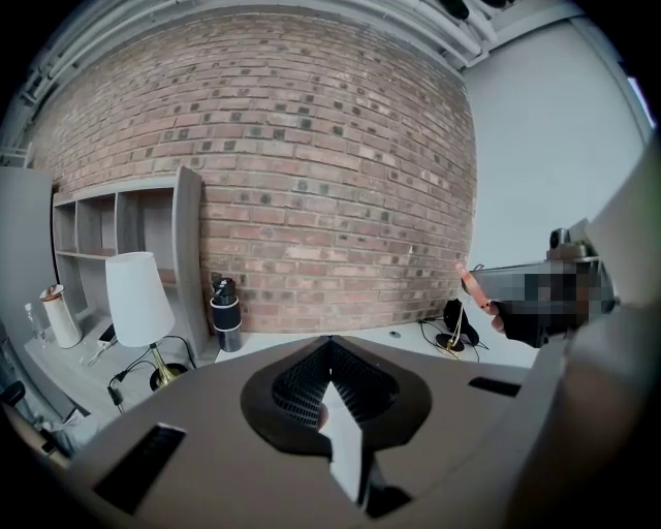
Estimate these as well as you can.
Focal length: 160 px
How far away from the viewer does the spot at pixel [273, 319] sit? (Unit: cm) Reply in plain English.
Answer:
About 57.5cm from the camera.
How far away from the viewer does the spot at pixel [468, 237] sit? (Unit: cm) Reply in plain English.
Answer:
About 76.4cm from the camera.
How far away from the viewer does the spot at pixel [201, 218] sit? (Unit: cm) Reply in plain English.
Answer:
About 43.0cm from the camera.
